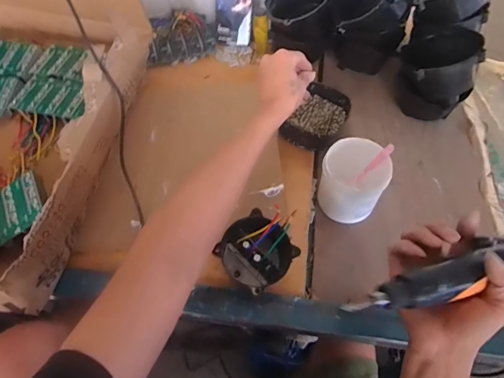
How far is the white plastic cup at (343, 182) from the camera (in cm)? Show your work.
Endpoints: (352, 136), (352, 224)
Physical size ≈ 13.5 cm
Size in the image = 224 − 136 = 88 px
Focal length ≈ 360 px
Distance = focal length × physical size / size in the image = 360 × 13.5 / 88 = 55.2 cm
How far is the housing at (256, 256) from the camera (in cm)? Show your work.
Endpoints: (222, 265), (294, 212)
Physical size ≈ 12.5 cm
Size in the image = √((294 − 222)² + (265 − 212)²) = 89 px
Distance = focal length × physical size / size in the image = 360 × 12.5 / 89 = 50.6 cm
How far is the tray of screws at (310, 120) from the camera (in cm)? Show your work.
Endpoints: (336, 89), (297, 146)
Physical size ≈ 12.4 cm
Size in the image = √((336 − 297)² + (146 − 89)²) = 69 px
Distance = focal length × physical size / size in the image = 360 × 12.4 / 69 = 64.7 cm
